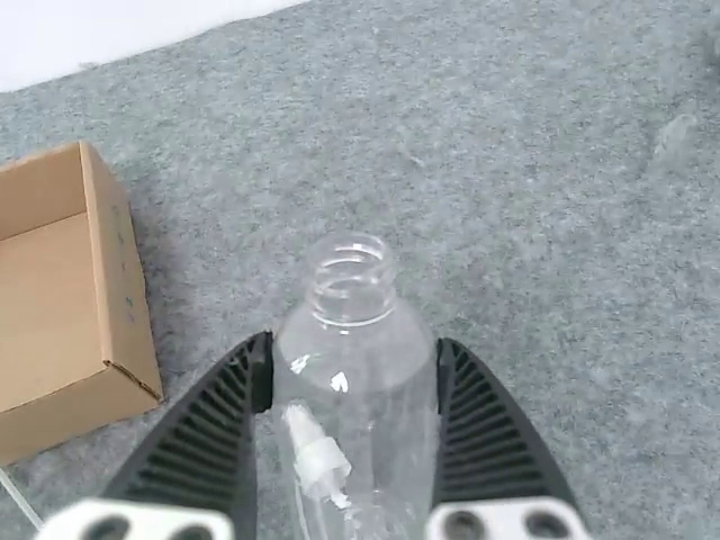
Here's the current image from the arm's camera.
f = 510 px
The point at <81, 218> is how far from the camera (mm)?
356 mm

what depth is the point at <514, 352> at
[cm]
29.5 cm

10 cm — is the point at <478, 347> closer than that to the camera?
No

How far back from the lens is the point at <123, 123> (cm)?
43.4 cm

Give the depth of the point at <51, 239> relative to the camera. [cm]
34.9 cm

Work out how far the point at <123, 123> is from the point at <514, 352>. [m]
0.369 m

